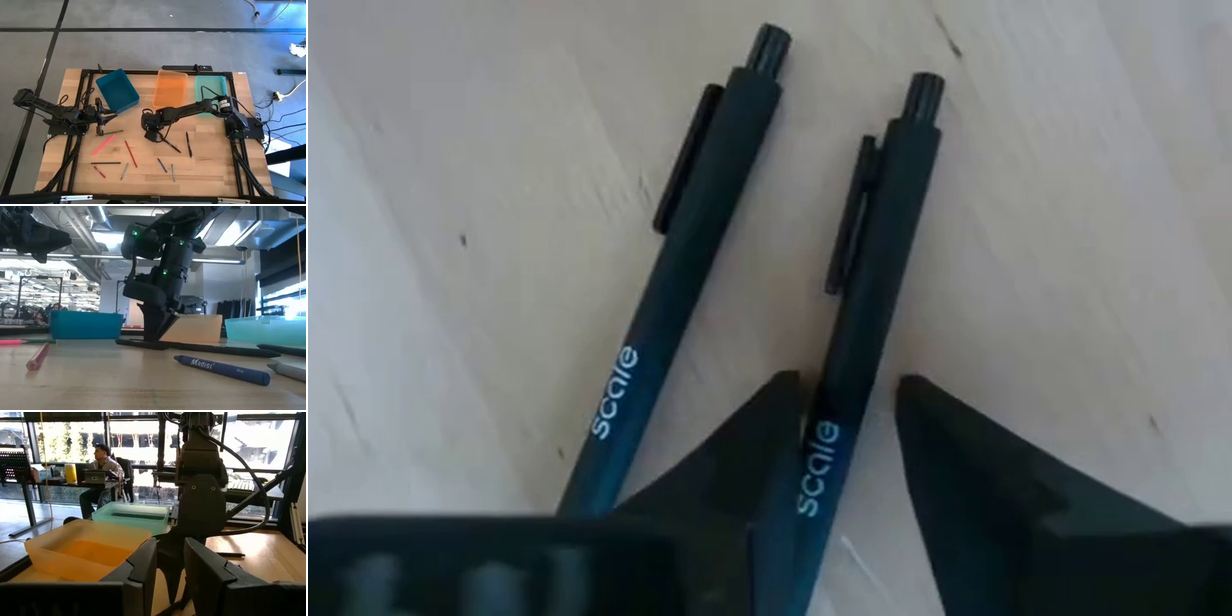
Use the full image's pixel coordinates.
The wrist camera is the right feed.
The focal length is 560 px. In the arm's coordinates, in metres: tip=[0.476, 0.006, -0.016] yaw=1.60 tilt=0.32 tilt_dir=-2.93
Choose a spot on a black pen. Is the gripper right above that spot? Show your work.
Black pen: at (866, 282)
Where the gripper would land: (845, 404)
Gap right in the image ≈ 0.004 m
Gap up in the image ≈ 0.024 m
Image right, in the arm's axes = (cos(yaw), sin(yaw)) = (cos(1.60), sin(1.60)) = (-0.029, 1.000)
Image up, in the arm's axes = (-sin(yaw), cos(yaw)) = (-1.000, -0.029)
Move = gap right · image right + gap up · image up = 0.004 · (-0.029, 1.000) + 0.024 · (-1.000, -0.029) = (-0.024, 0.003) m
Goal = tip + move = (0.476, 0.006) + (-0.024, 0.003) = (0.452, 0.009) m
Length of the move = √((-0.024)² + 0.003²) = 0.024 m
Lined up (within 0.02 m)? 0.024 ≥ 0.02, so no
